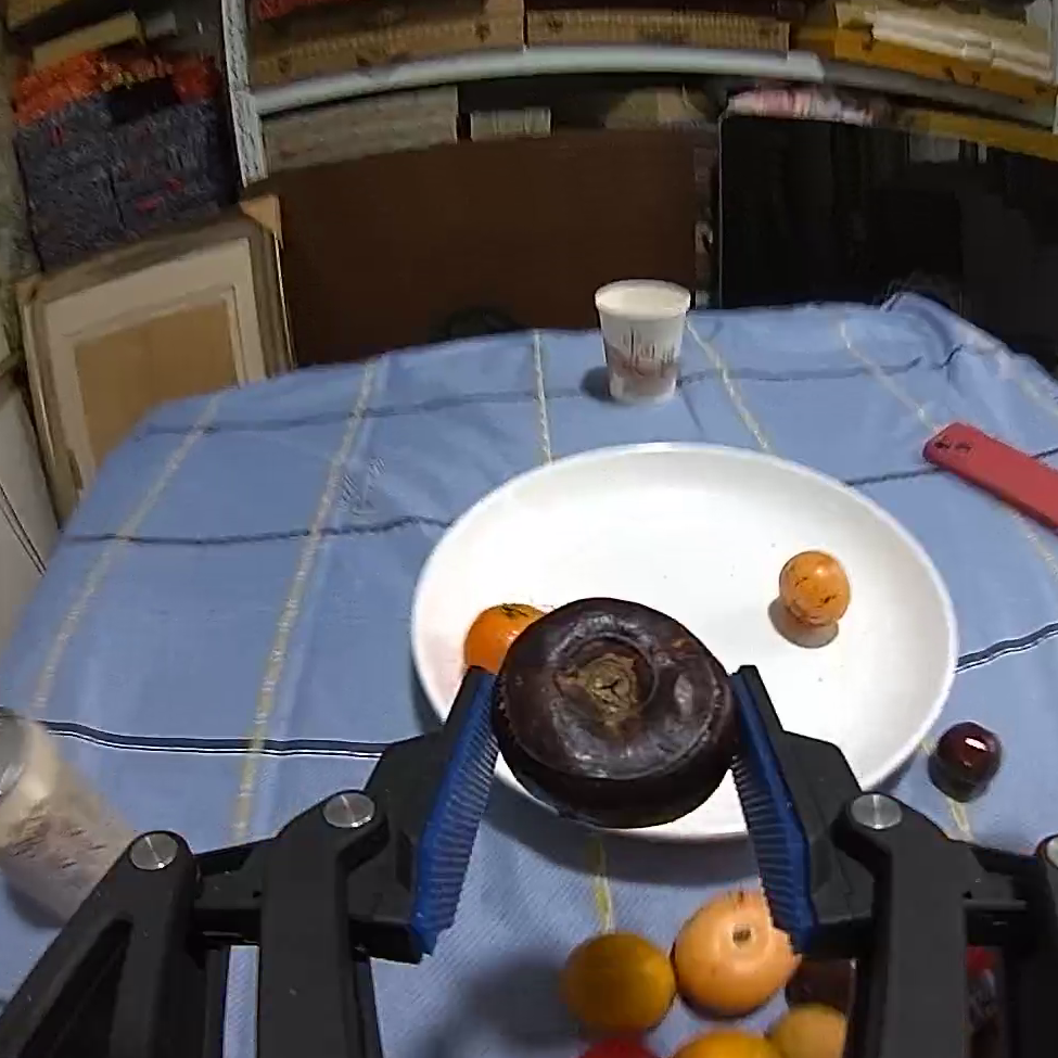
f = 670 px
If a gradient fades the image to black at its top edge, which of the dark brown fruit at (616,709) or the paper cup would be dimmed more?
the paper cup
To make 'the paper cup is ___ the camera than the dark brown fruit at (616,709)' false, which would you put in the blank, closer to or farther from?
closer to
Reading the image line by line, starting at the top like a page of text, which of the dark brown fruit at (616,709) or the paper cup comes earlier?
the paper cup
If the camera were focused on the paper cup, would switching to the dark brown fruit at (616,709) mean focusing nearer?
yes
